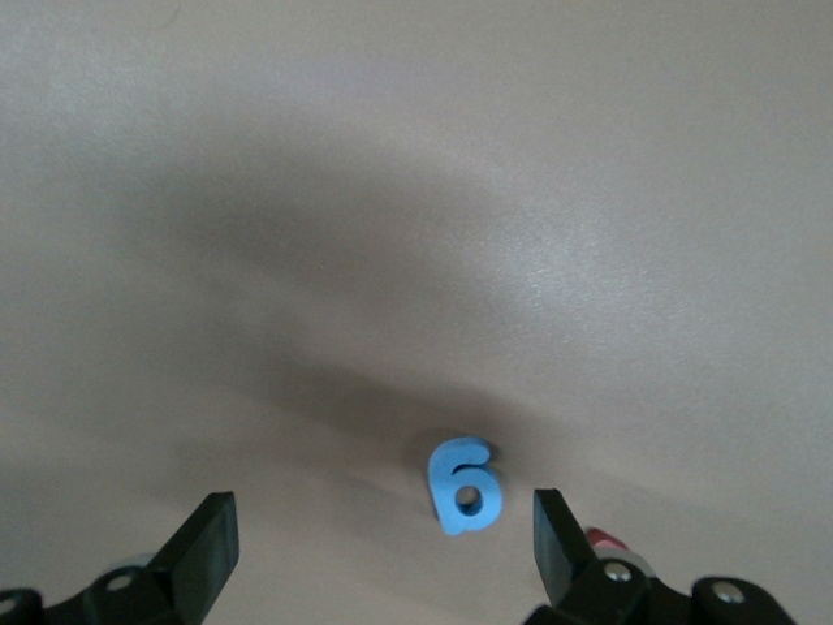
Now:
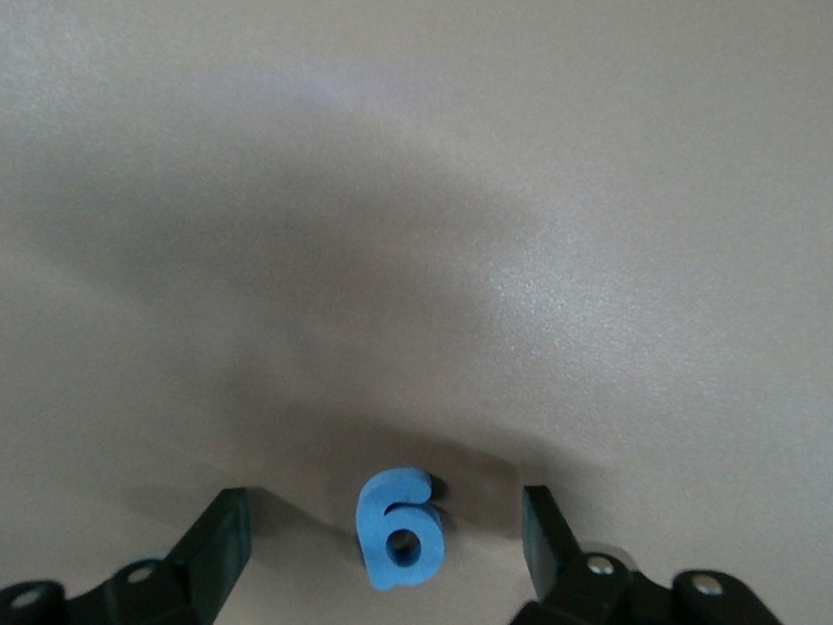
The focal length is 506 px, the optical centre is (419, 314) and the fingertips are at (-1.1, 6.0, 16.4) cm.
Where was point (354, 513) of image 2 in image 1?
[426, 474]
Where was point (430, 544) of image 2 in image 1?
[490, 497]
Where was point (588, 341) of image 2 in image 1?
[611, 325]
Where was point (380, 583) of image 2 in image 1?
[451, 530]
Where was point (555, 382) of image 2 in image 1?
[585, 360]
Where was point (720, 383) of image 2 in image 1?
[724, 354]
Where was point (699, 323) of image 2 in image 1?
[704, 305]
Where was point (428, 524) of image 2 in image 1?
[488, 481]
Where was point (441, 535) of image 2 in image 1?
[499, 490]
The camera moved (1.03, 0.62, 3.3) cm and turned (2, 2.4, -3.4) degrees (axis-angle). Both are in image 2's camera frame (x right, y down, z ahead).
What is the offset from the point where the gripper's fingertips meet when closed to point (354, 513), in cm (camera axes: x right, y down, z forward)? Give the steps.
Match in image 1: (426, 474)
Lens distortion: small
With the camera's turn undone = (426, 474) rotated by (-2, -2.4, 3.4) degrees = (395, 493)
Shift in x = 395 − 354 = 41 px
Pixels from centre = 395 − 419 = -24 px
Depth = (focal length × move right − pixels from centre × move ahead) / shift = (506 × 1.03 − (-24) × 3.3) / 41 = (521.18 − (-79.2)) / 41 = 600.38 / 41 = 14.6 cm
Right of the camera = (x − centre x) × depth / focal length = (354 − 419) × 14.6 / 506 = -1.9 cm
Down from the camera = (y − centre y) × depth / focal length = (513 − 314) × 14.6 / 506 = 5.7 cm
From the fingertips = (right, down, depth) − fingertips = (-1.9, 5.7, 14.6) − (-1.1, 6.0, 16.4) = (-0.8, -0.3, -1.8) cm
Would closing now pinch that exact spot? yes
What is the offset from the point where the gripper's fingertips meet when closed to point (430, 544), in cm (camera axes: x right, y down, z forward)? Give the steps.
Match in image 1: (490, 497)
Lens distortion: small
With the camera's turn undone = (490, 497) rotated by (-2, -2.4, 3.4) degrees = (458, 520)
Shift in x = 458 − 430 = 28 px
Pixels from centre = 458 − 419 = 39 px
Depth = (focal length × move right − pixels from centre × move ahead) / shift = (506 × 1.03 − 39 × 3.3) / 28 = (521.18 − 128.7) / 28 = 392.48 / 28 = 14.0 cm
Right of the camera = (x − centre x) × depth / focal length = (430 − 419) × 14.0 / 506 = 0.3 cm
Down from the camera = (y − centre y) × depth / focal length = (544 − 314) × 14.0 / 506 = 6.4 cm
From the fingertips = (right, down, depth) − fingertips = (0.3, 6.4, 14.0) − (-1.1, 6.0, 16.4) = (1.4, 0.4, -2.4) cm
Would closing now pinch that exact spot? yes
